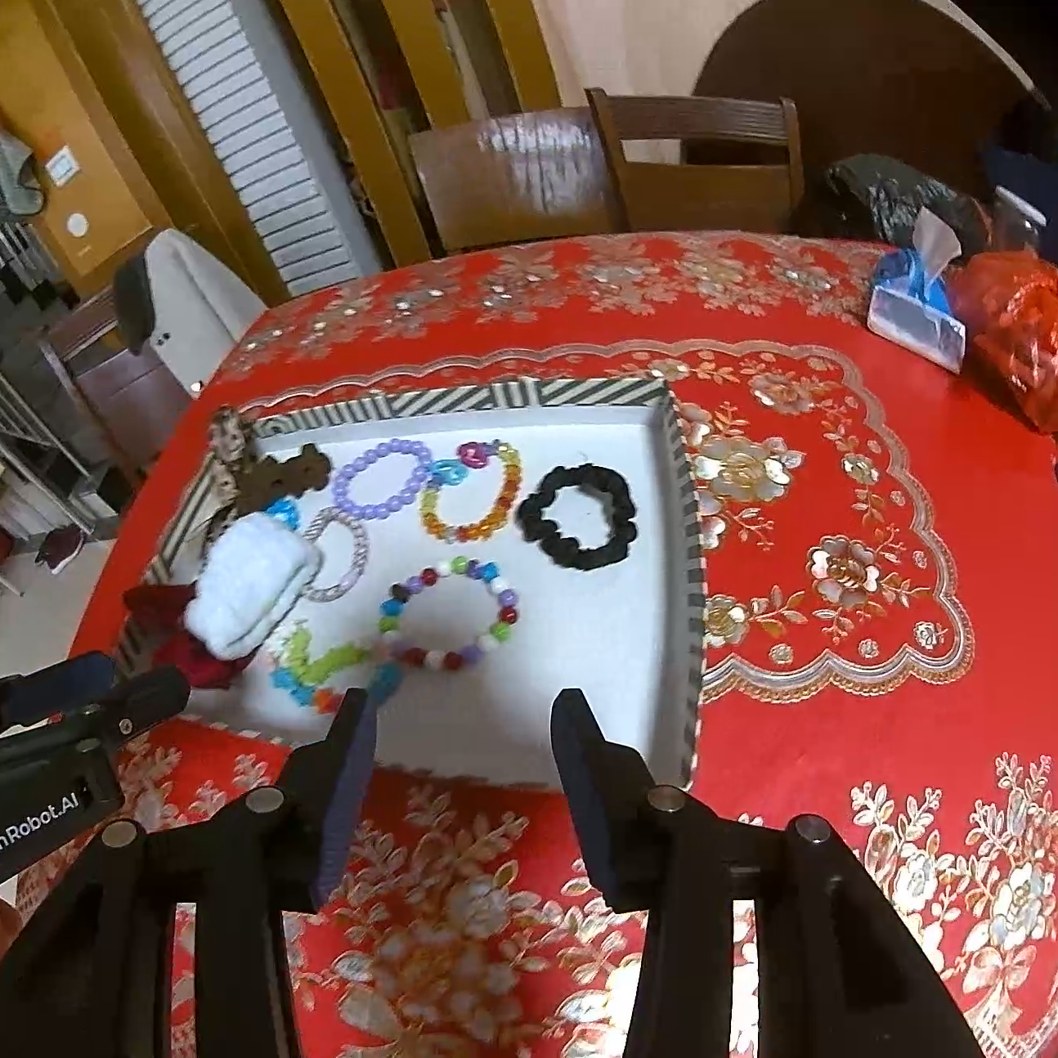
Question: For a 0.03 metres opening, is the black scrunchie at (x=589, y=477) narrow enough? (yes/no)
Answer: no

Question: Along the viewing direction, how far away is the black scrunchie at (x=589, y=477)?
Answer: approx. 267 millimetres

